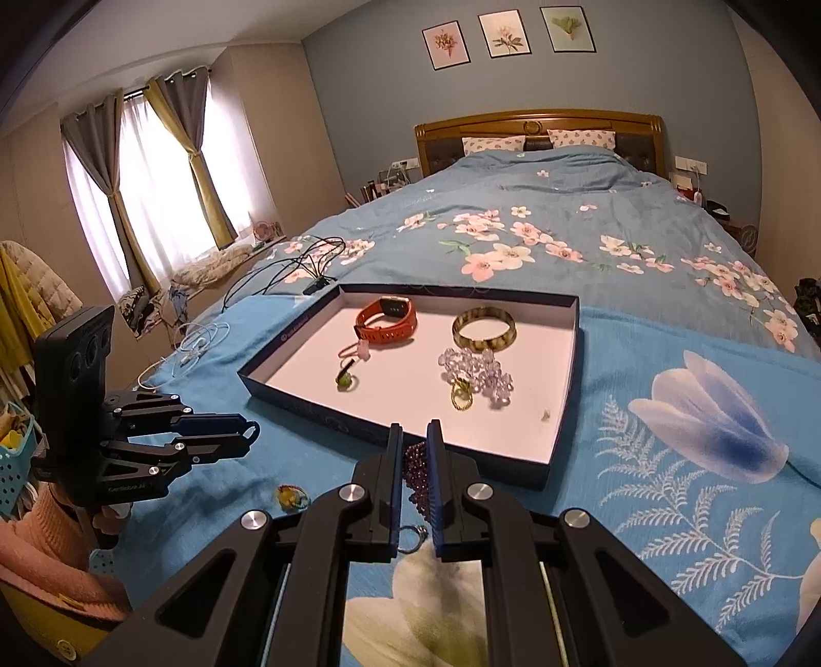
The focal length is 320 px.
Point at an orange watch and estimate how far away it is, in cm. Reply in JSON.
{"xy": [394, 307], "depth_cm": 35.0}
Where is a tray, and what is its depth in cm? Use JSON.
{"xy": [400, 385], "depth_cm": 27.1}
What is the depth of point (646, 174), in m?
1.153
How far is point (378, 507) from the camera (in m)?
0.077
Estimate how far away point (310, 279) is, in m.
0.846
